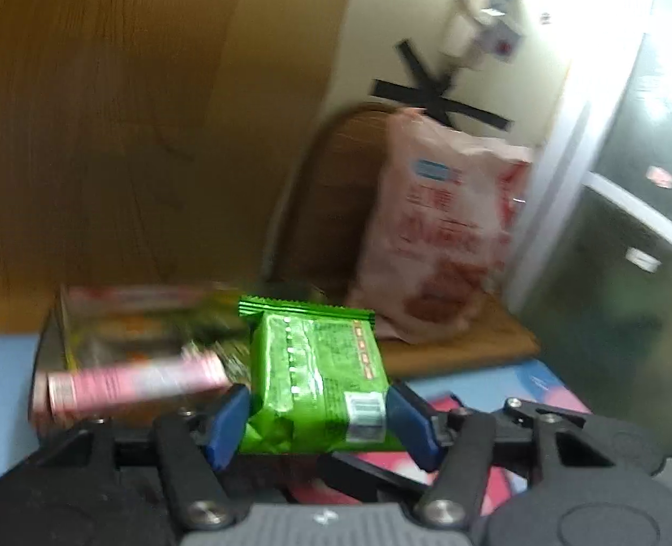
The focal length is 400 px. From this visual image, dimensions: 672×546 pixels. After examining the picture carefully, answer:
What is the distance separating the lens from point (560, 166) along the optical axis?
0.51m

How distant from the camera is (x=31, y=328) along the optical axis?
0.28 m

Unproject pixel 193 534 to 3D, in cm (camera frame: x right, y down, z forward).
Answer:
(-2.3, 4.2, 5.2)

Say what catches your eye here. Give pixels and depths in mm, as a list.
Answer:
- shiny open box (63, 327): 203 mm
- wood-grain panel (112, 107): 239 mm
- wooden chair (455, 349): 423 mm
- pink wrapped bar (132, 387): 189 mm

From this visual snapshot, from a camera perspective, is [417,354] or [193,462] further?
[417,354]

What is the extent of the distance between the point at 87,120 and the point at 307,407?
0.839ft

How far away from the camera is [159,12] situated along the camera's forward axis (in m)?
0.21

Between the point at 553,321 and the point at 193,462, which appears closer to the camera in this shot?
the point at 193,462

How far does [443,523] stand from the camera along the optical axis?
0.06 metres

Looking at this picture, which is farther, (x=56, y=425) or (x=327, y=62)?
(x=327, y=62)

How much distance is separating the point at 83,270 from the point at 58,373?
18.0 centimetres

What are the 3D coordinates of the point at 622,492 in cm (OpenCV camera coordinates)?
(5.5, 4.0, 5.3)

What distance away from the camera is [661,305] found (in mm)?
406

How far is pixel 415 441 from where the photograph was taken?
107 millimetres

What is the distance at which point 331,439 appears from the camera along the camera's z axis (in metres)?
0.14

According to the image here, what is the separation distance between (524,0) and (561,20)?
92 millimetres

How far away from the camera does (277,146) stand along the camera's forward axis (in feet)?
1.05

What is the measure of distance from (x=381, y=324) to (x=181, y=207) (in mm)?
227
